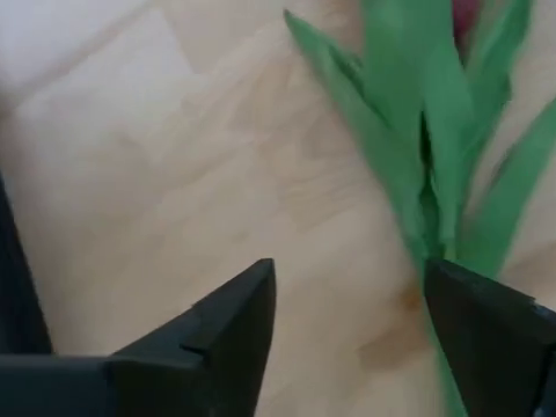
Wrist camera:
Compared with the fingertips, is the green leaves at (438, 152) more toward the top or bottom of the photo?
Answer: Top
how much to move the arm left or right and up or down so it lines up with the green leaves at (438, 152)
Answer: 31 mm to the right and 32 mm up
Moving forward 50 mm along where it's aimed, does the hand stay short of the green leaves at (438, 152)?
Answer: No
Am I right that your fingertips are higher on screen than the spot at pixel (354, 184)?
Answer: No
